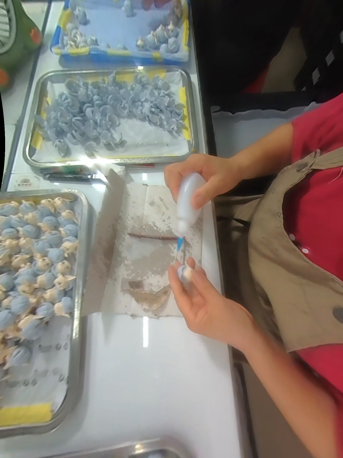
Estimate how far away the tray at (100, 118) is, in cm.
37.0
